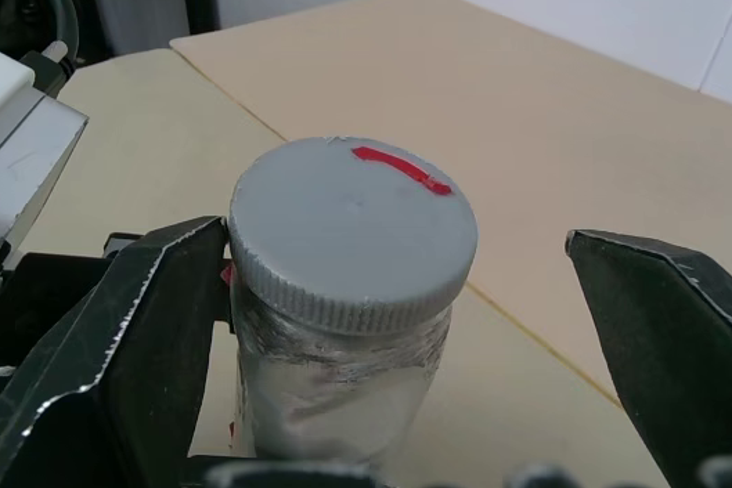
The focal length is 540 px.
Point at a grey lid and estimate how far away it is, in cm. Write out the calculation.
Position in the image: (356, 248)
Edge pixels: (231, 236), (476, 236)
Apparent size = 476 - 231 = 245 px
True size: about 4.1 cm
Distance = focal length * true size / apparent size = 540 * 4.1 / 245 = 9.0 cm
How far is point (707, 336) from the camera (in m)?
0.07
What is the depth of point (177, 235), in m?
0.08
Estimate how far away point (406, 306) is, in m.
0.08
